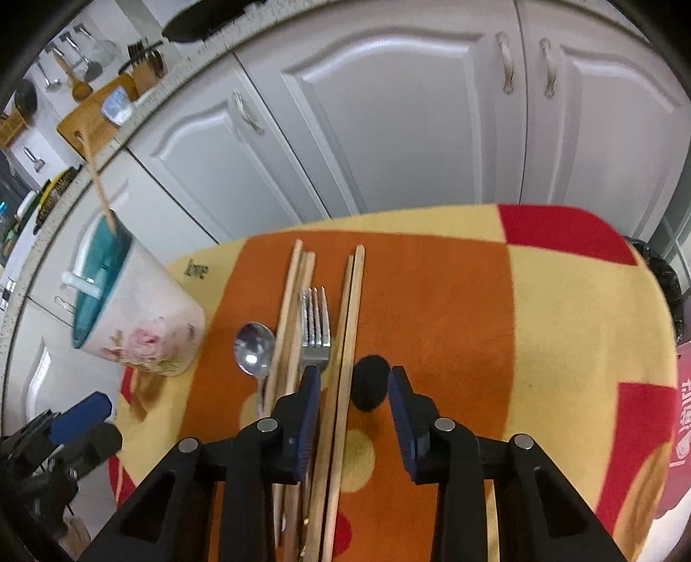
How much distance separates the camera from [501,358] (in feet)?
0.463

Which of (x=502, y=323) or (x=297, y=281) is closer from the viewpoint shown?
(x=502, y=323)

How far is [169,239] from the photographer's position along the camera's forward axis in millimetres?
647

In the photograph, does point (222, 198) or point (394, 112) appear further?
point (222, 198)

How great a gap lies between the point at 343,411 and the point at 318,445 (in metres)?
0.028

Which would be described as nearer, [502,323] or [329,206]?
[502,323]

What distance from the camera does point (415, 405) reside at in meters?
0.091

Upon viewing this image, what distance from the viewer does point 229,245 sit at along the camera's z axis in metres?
0.293

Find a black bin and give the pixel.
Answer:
[665,277]

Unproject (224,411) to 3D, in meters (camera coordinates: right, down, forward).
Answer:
(-0.102, 0.086, 0.190)

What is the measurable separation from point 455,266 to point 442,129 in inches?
13.16

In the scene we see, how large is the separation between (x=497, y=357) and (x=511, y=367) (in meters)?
0.011

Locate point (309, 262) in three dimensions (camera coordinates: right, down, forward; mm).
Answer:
(-33, -37, 223)

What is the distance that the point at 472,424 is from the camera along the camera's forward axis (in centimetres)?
13.1

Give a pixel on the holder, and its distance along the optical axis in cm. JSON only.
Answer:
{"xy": [138, 329], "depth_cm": 16.4}

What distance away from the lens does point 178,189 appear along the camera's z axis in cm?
59.7

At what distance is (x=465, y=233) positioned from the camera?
19.0 cm

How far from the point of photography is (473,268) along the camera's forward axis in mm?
174

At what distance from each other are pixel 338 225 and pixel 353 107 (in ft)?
0.935
